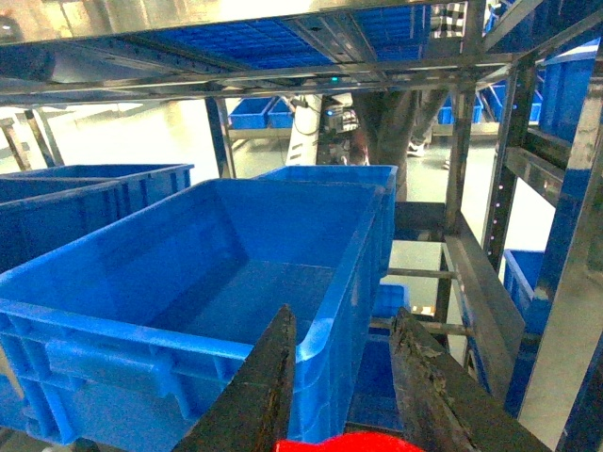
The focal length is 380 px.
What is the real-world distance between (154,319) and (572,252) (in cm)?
52.6

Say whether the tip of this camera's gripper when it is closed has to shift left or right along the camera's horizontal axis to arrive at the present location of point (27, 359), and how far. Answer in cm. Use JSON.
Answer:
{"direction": "left", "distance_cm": 26.4}

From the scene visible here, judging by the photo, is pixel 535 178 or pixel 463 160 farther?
pixel 463 160

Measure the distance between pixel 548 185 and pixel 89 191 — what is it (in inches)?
34.62

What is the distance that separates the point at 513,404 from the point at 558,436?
0.04 metres

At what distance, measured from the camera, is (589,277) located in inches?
10.12

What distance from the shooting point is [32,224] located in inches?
26.27

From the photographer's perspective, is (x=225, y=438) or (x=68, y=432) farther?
(x=68, y=432)

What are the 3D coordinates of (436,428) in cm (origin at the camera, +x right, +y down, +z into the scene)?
(2.1, 3.1, 6.0)

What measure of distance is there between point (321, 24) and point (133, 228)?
0.36 m

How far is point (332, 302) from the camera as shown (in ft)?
0.97

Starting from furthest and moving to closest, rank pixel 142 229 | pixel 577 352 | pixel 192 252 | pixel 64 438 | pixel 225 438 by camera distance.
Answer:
pixel 192 252, pixel 142 229, pixel 64 438, pixel 577 352, pixel 225 438

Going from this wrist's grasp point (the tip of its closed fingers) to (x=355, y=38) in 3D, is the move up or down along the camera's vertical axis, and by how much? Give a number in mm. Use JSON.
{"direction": "up", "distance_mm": 247}

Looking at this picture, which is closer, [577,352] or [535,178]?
[577,352]

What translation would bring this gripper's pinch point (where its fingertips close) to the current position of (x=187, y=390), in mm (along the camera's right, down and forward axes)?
(-98, 92, 180)

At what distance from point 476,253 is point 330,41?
1.968 feet

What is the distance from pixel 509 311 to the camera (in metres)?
0.60

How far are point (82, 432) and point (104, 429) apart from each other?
0.113 ft

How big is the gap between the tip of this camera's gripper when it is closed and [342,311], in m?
0.21

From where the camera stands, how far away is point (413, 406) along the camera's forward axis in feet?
0.21

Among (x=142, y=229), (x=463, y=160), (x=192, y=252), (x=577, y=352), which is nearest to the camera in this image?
(x=577, y=352)

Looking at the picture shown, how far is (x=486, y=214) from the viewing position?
954 mm

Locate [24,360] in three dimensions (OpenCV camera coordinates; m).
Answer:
(-0.259, 0.113, 0.344)

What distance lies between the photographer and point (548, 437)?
33.2 centimetres

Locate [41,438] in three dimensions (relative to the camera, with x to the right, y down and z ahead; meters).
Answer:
(-0.264, 0.201, 0.376)

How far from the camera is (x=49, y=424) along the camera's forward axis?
1.207ft

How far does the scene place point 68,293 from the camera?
41.9cm
